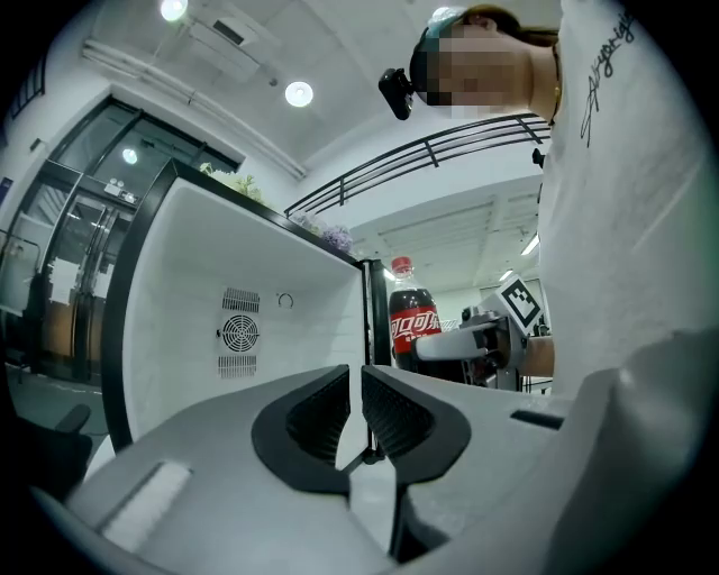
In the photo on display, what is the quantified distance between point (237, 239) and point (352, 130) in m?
3.698

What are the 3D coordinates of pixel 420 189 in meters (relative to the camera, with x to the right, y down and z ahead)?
(0.809, -1.257, 1.973)

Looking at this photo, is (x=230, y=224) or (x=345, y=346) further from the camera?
(x=345, y=346)

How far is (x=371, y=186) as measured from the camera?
239.4cm

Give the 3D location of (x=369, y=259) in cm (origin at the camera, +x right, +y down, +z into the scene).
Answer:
(2.5, -6.3, 41.8)

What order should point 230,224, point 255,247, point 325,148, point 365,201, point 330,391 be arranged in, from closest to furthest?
point 330,391 → point 230,224 → point 255,247 → point 365,201 → point 325,148

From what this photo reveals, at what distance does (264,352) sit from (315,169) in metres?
3.920

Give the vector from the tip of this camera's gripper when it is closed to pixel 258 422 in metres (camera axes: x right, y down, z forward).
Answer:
(-0.044, -0.003, -0.064)

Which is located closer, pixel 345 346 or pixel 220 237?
pixel 220 237

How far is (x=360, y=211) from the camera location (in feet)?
8.001

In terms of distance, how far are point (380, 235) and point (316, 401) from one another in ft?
9.485

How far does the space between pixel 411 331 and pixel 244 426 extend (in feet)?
0.597

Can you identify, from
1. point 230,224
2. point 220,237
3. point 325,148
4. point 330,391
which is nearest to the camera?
point 330,391

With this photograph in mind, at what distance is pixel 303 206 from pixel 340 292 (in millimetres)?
3323

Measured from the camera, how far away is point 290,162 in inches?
119.76

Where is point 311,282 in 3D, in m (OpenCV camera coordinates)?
(-0.124, -0.007, 0.436)

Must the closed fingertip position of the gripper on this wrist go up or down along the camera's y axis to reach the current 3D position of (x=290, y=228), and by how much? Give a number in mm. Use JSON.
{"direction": "up", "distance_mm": 143}

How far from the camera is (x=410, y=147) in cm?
204.0

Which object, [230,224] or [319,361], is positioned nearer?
[230,224]

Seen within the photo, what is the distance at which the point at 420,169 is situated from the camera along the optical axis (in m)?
2.008

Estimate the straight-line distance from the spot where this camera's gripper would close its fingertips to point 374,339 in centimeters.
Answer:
27.0

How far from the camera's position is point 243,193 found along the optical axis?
19.1 centimetres

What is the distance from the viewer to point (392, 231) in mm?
2720

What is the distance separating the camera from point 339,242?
1.233 feet

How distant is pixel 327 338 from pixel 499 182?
94.03 inches

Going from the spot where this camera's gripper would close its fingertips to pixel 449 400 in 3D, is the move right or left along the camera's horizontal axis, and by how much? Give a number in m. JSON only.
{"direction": "right", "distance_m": 0.031}

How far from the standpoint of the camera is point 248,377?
0.321m
